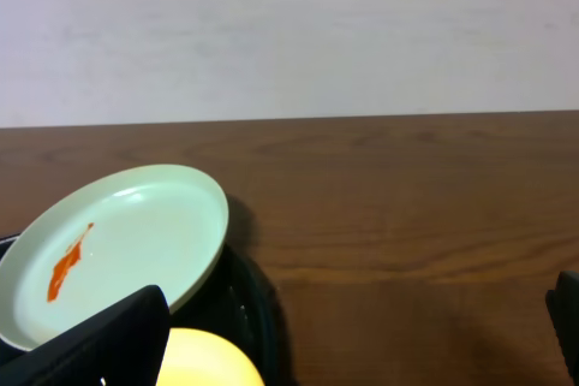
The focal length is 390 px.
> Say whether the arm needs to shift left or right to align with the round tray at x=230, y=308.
That's left.
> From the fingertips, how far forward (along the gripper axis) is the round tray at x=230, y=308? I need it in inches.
Approx. 6 inches.
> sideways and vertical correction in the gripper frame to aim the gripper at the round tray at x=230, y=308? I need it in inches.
It's 4 inches to the left and 6 inches down.
